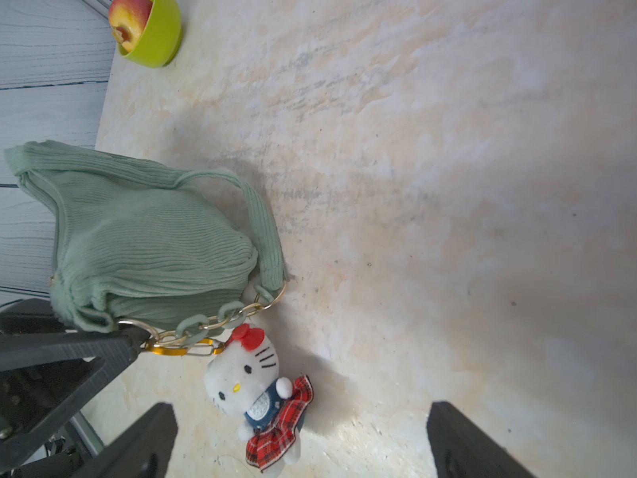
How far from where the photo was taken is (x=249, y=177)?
0.261 metres

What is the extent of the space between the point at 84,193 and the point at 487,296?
0.270 meters

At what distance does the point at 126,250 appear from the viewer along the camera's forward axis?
159mm

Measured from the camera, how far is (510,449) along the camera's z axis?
133 millimetres

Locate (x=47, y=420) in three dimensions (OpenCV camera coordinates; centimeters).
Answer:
(-14.3, 8.9, 12.7)

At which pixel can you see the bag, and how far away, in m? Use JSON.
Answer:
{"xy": [154, 243], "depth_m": 0.171}

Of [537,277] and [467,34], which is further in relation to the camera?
[467,34]

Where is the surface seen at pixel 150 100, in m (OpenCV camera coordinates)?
(-0.256, -0.196, 0.400)

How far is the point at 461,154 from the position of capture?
0.553 ft

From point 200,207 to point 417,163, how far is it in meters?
0.163

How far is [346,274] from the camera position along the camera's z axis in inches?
7.57

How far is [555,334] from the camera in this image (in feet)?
0.437

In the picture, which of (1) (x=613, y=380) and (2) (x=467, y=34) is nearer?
(1) (x=613, y=380)

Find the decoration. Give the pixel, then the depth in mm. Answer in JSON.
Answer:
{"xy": [243, 378], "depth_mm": 168}

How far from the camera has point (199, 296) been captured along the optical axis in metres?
0.183

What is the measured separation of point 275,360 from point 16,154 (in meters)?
0.232

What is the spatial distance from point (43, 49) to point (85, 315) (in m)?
0.616

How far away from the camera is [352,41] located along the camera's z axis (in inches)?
8.82
